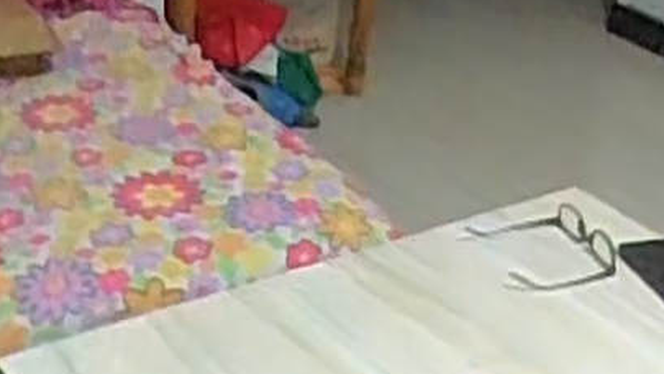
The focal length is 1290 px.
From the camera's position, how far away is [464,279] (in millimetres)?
1524

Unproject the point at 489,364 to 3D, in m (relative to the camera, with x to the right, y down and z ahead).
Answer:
(0.169, 0.190, 1.384)

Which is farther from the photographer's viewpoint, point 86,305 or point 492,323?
point 86,305

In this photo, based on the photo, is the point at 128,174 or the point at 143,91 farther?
the point at 143,91

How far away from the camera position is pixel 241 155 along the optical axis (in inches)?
84.48

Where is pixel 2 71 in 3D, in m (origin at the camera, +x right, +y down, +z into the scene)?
(-0.583, -0.206, 2.319)

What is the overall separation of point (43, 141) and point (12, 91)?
0.594 feet

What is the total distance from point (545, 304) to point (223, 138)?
0.85 metres

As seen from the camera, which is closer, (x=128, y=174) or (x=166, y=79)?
(x=128, y=174)

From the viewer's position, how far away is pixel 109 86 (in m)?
2.38

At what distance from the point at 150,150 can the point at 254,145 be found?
6.86 inches

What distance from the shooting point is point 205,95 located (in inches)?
92.94

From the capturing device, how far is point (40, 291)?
174.8cm

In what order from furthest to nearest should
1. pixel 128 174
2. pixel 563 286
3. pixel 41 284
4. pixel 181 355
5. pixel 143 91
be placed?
pixel 143 91, pixel 128 174, pixel 41 284, pixel 563 286, pixel 181 355

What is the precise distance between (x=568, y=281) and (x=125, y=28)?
1366mm

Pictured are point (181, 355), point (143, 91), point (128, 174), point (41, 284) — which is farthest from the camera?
point (143, 91)

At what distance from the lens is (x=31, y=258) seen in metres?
1.80

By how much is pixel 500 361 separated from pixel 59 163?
37.54 inches

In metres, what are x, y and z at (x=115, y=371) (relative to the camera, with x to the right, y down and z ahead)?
(-0.211, 0.180, 1.294)

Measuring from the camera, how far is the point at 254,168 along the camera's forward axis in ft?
6.97

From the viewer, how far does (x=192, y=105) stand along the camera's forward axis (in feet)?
7.65

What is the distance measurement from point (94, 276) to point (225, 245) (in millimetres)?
204

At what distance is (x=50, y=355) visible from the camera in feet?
4.30
